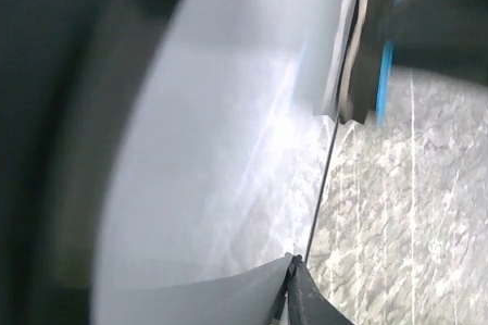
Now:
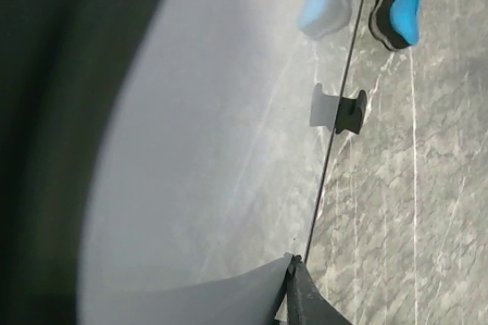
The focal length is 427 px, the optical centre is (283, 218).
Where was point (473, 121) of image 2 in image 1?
[467, 116]
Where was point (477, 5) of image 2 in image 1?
hidden
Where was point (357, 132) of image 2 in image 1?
[360, 121]
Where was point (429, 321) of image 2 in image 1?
[425, 307]
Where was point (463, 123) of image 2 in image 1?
[458, 117]
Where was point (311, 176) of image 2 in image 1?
[315, 163]
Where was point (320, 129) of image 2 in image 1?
[324, 118]
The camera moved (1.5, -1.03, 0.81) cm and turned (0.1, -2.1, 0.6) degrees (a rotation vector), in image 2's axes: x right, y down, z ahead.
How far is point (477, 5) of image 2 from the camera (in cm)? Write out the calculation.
Same point in image 1: hidden, so can't triangulate
Depth by eye ≈ 43.4 cm
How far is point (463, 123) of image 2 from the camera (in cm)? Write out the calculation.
Same point in image 1: (458, 117)
Lens distortion: small
Corrected for the turn = (458, 117) rotated by (-0.1, 2.1, -0.6) degrees = (475, 114)
Parallax in x = 475 - 463 = 12 px
Pixels from centre = 475 - 283 = 192 px
Depth = (focal length × move right - pixels from centre × move ahead) / parallax = (427 × 1.5 - 192 × 0.81) / 12 = (640.5 - 155.52) / 12 = 484.98 / 12 = 40.4 cm
